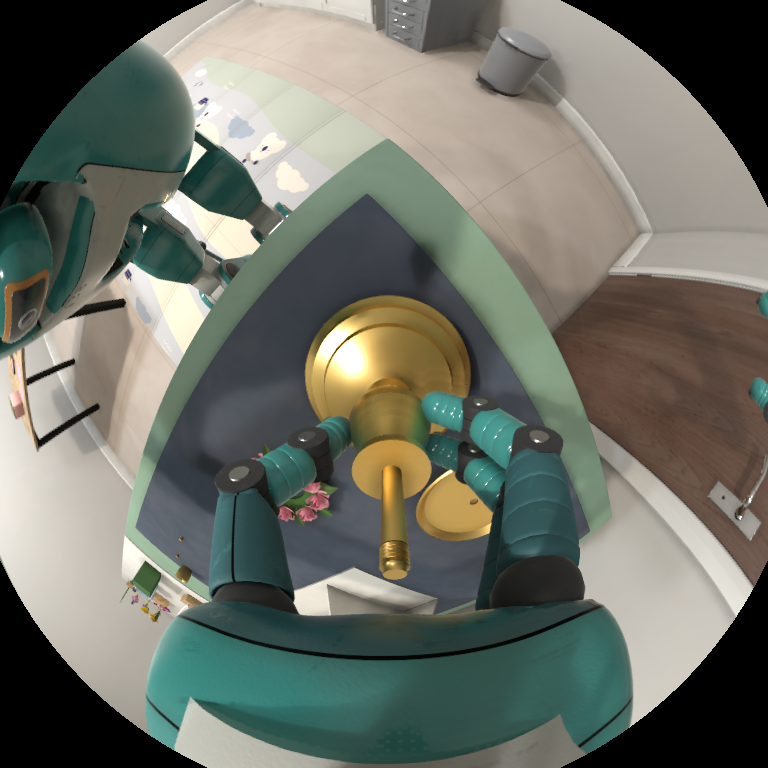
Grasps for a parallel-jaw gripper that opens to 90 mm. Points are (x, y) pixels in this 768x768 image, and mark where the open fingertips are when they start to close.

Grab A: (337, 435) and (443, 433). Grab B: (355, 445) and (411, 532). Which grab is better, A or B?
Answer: B

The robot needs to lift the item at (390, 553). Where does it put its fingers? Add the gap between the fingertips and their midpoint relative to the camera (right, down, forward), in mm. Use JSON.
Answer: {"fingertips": [[347, 495], [438, 492]], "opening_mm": 31, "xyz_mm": [3, 37, 79]}

